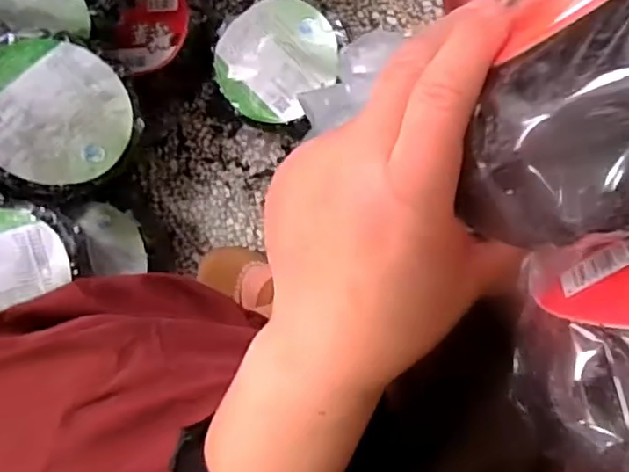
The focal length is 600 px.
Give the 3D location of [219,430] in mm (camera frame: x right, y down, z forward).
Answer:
(-36, 77, 247)

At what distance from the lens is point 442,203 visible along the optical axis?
0.585 feet

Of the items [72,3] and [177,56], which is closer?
[72,3]

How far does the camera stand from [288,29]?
729 mm

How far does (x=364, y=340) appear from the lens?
0.664ft

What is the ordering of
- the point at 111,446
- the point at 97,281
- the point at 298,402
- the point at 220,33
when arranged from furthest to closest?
1. the point at 220,33
2. the point at 97,281
3. the point at 111,446
4. the point at 298,402

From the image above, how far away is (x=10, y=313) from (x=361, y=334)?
30.3cm

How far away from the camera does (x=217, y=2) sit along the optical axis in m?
0.844

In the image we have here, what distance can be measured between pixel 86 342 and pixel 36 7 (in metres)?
0.461

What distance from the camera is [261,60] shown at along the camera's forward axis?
742mm

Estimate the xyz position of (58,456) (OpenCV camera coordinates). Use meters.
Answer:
(-0.143, 0.126, 0.372)

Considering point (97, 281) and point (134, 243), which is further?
point (134, 243)

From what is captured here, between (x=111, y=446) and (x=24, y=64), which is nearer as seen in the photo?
(x=111, y=446)

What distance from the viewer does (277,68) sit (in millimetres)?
736

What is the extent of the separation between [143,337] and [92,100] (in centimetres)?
36.0

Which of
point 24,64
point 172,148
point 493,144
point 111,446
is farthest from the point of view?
point 172,148

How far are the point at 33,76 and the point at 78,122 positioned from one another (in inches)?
2.44

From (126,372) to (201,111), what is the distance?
51.1 centimetres

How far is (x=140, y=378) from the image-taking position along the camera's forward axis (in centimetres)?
41.0

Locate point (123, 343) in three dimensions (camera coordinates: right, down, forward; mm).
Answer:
(-123, 70, 421)

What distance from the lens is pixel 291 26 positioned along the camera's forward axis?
728 mm

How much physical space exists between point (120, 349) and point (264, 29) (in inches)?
18.23

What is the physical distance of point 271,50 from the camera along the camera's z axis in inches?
29.08
